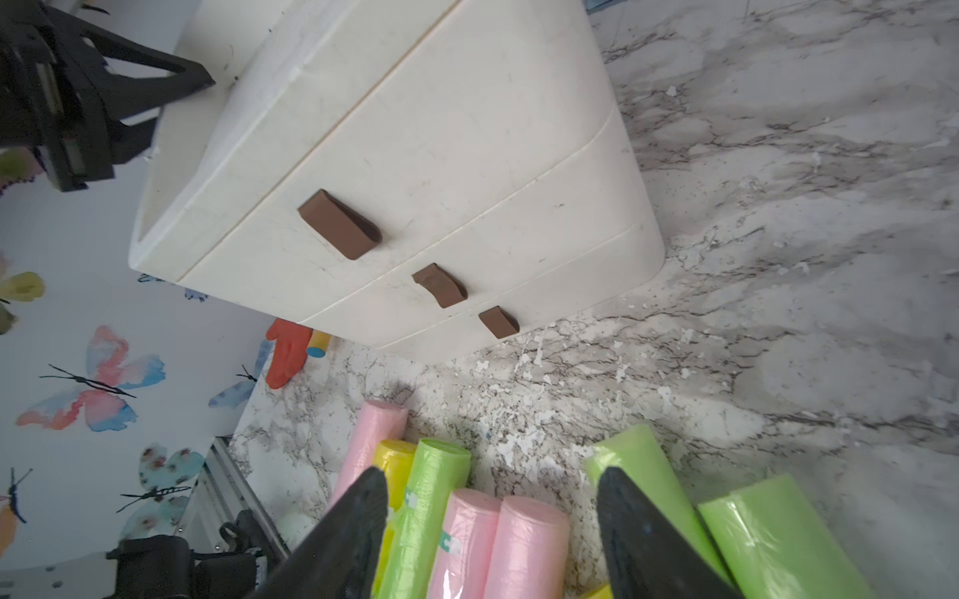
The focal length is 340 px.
### If the hand keeps moving straight where it points, how far until the fingertips are level with the pink roll @ x=464, y=552?
0.075 m

### to reach the green roll @ x=787, y=560 the gripper should move how much each direction in its frame
0.139 m to the right, 0.082 m down, 0.026 m forward

### I want to know the distance between the gripper fingertips and the yellow roll @ x=394, y=452.
0.238 m

### What's the lateral misalignment of the pink roll @ x=464, y=552 relative to the jaws?
0.014 m to the left

